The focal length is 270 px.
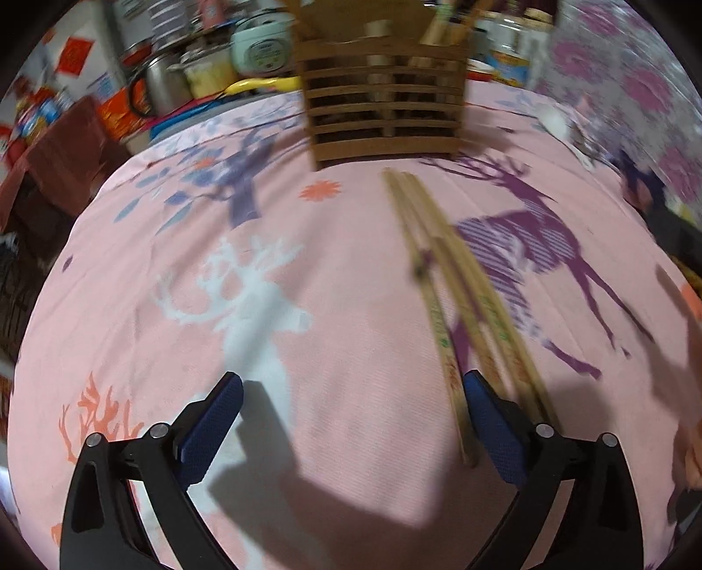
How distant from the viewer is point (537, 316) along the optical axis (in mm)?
127

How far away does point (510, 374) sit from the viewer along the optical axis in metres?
0.111

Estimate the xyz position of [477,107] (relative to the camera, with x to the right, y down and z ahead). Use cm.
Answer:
(20.1, -30.7, 31.8)

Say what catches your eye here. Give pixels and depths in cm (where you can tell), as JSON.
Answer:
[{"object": "pink tablecloth", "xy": [342, 280], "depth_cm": 14.6}, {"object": "rice cooker", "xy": [259, 48]}, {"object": "wooden holder", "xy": [384, 105], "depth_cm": 17.8}]

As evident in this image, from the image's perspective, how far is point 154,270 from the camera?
0.158 meters

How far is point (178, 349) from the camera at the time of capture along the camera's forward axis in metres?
0.125

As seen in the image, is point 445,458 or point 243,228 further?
point 243,228

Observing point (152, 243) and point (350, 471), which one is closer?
point (350, 471)

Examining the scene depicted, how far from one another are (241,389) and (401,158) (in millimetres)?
224

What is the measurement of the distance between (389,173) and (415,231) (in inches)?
2.86

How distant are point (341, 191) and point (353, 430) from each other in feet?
0.532

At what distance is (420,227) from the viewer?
16.6cm

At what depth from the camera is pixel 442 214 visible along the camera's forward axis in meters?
0.174

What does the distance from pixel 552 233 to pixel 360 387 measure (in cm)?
17.9

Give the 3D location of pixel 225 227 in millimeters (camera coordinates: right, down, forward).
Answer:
(-92, -52, 176)

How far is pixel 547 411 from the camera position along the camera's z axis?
9.9cm

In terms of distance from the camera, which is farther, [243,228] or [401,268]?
[243,228]

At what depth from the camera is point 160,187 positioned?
0.233 m
